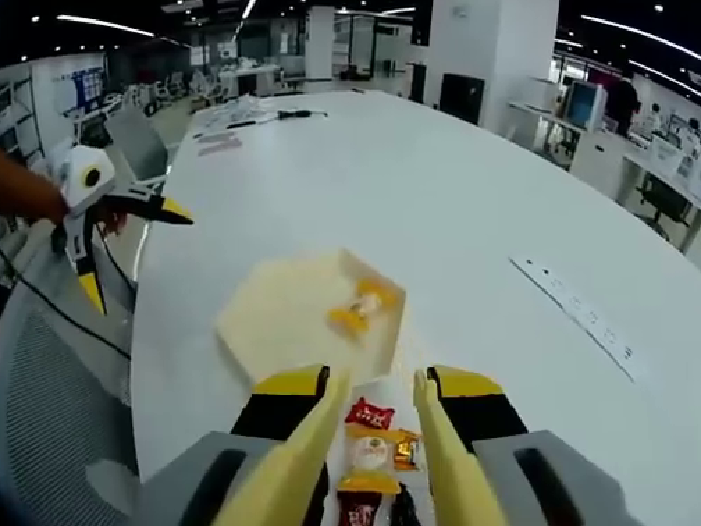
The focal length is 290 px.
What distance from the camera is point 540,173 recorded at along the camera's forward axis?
0.74 metres

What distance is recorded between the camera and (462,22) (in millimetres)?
2109

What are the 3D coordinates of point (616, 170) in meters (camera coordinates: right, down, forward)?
(1.906, -0.635, 1.385)

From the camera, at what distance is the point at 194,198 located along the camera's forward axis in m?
0.58

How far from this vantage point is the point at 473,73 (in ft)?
7.50

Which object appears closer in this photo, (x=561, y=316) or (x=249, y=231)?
(x=561, y=316)

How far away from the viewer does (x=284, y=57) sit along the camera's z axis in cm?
539.6

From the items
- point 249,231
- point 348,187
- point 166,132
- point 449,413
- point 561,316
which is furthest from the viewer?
point 166,132

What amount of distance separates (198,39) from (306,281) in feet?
23.99

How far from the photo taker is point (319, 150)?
2.584 feet

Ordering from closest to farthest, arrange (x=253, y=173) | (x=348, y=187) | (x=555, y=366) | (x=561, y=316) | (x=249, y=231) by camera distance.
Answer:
1. (x=555, y=366)
2. (x=561, y=316)
3. (x=249, y=231)
4. (x=348, y=187)
5. (x=253, y=173)

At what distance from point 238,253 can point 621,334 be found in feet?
2.02

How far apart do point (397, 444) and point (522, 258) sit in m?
0.37

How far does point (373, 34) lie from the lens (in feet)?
16.73

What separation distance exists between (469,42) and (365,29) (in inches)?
171.32

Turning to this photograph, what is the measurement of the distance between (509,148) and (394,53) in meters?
5.97

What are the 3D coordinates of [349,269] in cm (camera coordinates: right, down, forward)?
(-0.1, 0.8, 39.5)

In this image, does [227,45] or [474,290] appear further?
[227,45]

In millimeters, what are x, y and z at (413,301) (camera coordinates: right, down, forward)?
(81, 50, 375)

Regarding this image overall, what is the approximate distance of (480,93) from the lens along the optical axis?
7.393ft

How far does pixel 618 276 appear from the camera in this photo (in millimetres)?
389

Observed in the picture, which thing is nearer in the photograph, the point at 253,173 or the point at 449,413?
the point at 449,413

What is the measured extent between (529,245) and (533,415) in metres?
0.33
